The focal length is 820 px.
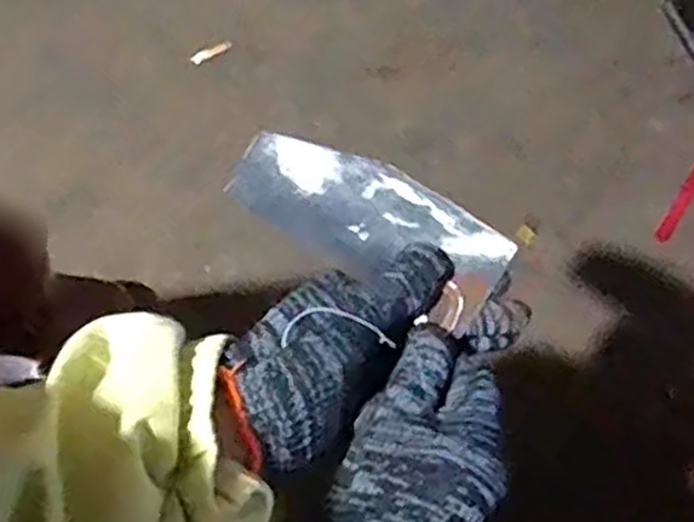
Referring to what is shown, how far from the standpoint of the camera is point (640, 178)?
3.158 feet

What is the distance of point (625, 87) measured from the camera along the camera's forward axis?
97.7 centimetres

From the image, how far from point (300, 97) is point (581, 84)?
1.146ft

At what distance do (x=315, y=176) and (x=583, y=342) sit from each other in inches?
23.56

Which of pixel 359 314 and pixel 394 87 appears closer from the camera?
pixel 359 314

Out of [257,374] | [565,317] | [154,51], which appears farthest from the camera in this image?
[154,51]

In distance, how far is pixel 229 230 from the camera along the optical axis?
98.6 cm

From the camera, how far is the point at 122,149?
3.176 ft

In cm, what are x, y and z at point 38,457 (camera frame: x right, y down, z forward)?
(-12.2, 7.7, 33.2)

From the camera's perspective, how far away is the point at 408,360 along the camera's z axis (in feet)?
1.275

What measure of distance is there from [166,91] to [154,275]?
8.90 inches

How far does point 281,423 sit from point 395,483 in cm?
5.7

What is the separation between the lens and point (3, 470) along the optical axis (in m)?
0.331

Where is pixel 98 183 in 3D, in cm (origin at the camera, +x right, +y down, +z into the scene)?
(-28.5, -8.9, 95.2)

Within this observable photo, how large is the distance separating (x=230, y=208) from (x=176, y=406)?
0.665 metres

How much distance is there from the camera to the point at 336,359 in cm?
36.3

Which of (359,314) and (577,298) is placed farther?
(577,298)

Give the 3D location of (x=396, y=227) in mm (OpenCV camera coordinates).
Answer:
(25, -17, 409)

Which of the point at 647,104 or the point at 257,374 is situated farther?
the point at 647,104

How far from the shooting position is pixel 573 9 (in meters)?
1.026

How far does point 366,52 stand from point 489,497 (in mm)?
759

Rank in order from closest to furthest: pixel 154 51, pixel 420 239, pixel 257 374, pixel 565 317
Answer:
pixel 257 374
pixel 420 239
pixel 565 317
pixel 154 51

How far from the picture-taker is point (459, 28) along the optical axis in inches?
40.45
